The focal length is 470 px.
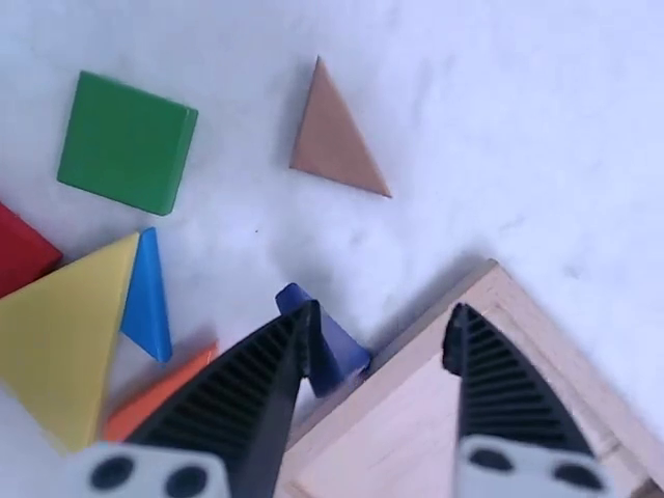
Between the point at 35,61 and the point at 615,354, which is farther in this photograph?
the point at 615,354

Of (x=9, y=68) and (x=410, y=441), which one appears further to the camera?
(x=410, y=441)

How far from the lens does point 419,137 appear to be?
149 mm

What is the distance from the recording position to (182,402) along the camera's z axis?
0.290 ft

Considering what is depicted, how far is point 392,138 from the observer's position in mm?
149

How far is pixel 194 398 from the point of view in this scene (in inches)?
3.52

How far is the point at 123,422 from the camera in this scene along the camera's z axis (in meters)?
0.162

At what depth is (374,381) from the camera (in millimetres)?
167

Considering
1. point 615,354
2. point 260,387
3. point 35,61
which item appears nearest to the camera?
point 260,387

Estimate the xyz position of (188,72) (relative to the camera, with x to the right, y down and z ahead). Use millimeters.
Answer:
(-47, -54, 143)

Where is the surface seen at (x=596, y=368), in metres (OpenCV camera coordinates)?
(0.092, 0.043, 0.170)

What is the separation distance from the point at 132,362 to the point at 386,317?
91mm

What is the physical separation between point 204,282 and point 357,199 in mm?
59

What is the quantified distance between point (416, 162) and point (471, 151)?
18 millimetres

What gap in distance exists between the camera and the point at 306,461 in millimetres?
174

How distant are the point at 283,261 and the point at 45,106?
0.286 feet

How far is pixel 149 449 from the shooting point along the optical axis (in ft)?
0.247
